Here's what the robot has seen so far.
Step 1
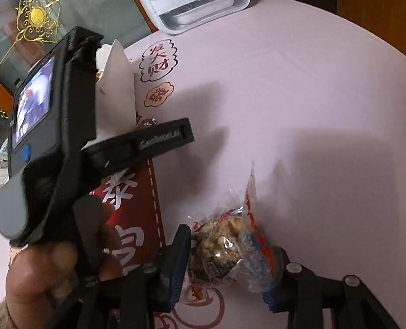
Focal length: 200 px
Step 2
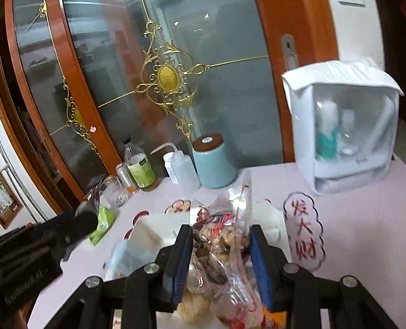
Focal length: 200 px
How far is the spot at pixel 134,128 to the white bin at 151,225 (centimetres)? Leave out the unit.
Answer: 37.7
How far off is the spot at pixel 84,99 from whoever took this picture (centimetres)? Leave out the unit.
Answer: 61.8
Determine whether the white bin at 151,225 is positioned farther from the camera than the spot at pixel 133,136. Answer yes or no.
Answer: No.
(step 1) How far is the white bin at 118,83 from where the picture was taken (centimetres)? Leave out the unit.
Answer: 23.2
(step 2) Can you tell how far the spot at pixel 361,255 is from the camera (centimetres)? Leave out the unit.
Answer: 26.7
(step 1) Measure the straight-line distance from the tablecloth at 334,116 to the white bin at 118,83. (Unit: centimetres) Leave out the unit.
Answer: 25.5
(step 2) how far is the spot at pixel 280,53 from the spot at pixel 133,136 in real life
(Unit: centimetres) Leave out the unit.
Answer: 54.8
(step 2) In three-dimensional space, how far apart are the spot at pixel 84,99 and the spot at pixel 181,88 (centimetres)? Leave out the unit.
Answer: 37.9
